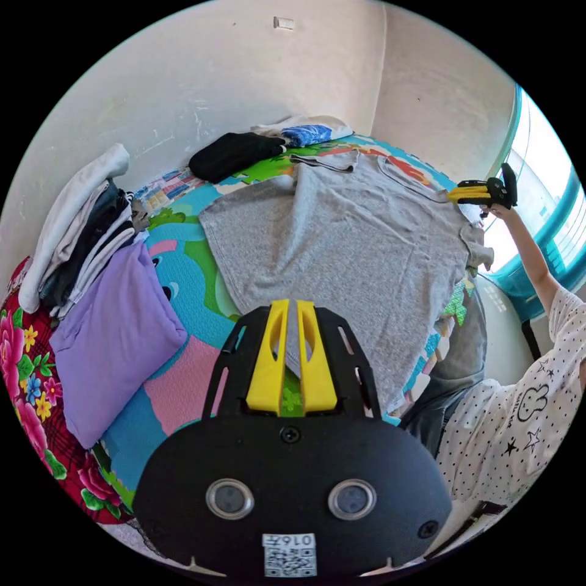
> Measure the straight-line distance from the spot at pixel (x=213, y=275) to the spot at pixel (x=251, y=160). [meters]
0.425
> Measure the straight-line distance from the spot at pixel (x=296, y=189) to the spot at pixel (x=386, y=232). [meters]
0.224
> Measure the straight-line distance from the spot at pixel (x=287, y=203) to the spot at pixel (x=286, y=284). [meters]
0.208
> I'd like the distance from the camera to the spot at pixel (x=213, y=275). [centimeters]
27.1
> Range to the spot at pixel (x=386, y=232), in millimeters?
307
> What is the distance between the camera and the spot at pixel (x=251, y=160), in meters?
0.430
